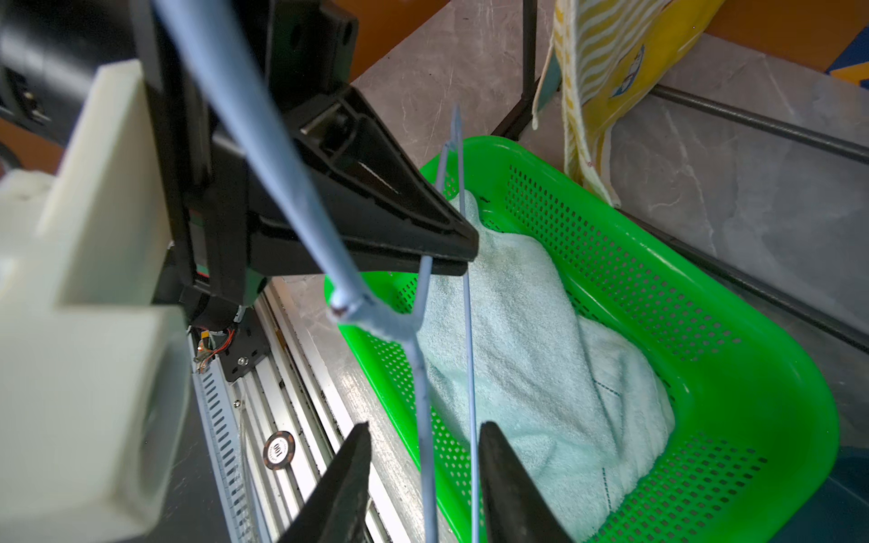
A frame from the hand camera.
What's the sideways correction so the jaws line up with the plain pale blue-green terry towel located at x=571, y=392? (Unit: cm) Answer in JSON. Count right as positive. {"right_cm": 13.5}
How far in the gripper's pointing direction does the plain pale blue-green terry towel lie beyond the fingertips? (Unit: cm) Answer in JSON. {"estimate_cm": 14.4}
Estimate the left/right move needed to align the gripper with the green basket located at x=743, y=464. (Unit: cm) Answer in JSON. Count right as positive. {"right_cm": 22.0}
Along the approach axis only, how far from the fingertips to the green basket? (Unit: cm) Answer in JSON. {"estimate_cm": 7.1}
